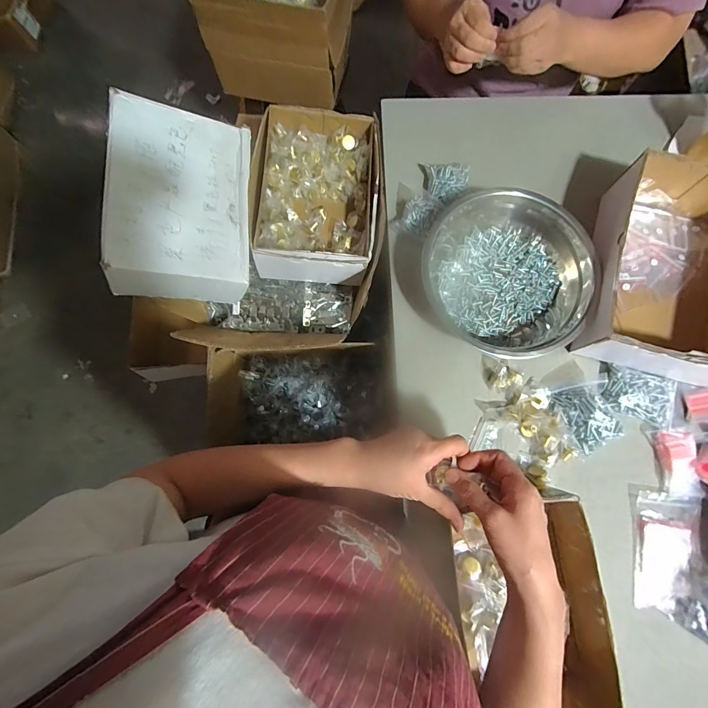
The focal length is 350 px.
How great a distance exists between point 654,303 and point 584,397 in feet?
0.65

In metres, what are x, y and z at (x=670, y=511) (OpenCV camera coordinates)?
(0.454, 0.226, 0.499)

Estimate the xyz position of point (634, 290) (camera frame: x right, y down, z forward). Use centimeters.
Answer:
(44.0, -10.0, 54.8)

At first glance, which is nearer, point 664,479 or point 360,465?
point 360,465

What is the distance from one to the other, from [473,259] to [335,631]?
511mm

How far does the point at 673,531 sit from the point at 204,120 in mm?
934

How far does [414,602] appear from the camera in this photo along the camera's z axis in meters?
0.32

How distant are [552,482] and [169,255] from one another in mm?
645

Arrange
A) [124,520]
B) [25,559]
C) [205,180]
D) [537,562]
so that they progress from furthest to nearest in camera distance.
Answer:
[205,180]
[537,562]
[124,520]
[25,559]

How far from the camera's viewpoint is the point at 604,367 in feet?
1.75

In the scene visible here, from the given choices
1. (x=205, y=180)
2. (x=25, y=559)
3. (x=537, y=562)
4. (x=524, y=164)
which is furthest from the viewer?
(x=524, y=164)

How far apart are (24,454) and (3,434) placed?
11.6 centimetres

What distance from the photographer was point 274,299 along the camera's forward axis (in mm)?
664

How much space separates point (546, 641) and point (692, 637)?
1.160 ft

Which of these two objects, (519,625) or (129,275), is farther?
(129,275)

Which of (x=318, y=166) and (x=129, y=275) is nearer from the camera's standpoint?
(x=129, y=275)

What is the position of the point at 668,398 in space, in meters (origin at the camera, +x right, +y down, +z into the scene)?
(0.460, 0.065, 0.510)

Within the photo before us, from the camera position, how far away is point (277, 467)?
0.39 m

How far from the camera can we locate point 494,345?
542 millimetres

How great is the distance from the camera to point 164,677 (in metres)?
0.17

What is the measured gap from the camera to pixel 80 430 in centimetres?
127.7

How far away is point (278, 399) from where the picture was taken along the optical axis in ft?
2.53

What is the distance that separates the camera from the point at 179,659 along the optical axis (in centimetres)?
18.1
